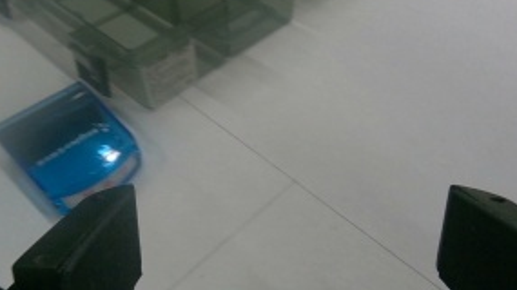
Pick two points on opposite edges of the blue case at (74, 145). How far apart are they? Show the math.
Physical size: about 4.9 cm
Edges: (24, 173), (119, 122)
Size in the image = sqrt((119 - 24)^2 + (173 - 122)^2) = 108 px
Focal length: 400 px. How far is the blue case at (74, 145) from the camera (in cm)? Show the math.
Depth = focal length * physical size / size in the image = 400 * 4.9 / 108 = 18.1 cm
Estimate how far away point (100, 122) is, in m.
0.19
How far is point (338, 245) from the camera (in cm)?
17.8
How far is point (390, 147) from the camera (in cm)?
21.0
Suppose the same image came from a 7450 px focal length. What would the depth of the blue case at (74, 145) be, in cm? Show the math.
Depth = focal length * physical size / size in the image = 7450 * 4.9 / 108 = 338.0 cm
